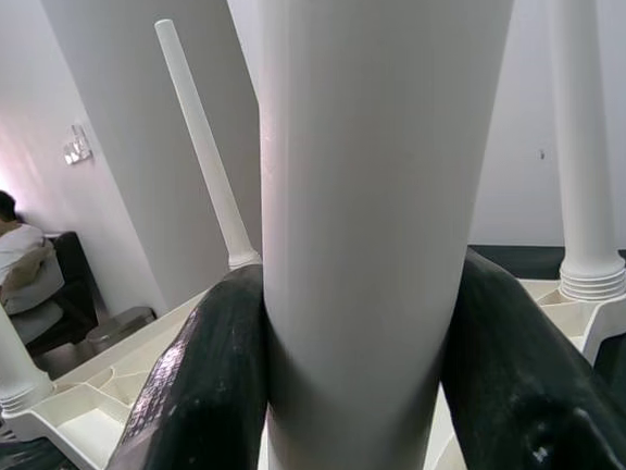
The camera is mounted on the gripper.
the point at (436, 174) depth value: 6 cm
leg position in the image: (376, 193)
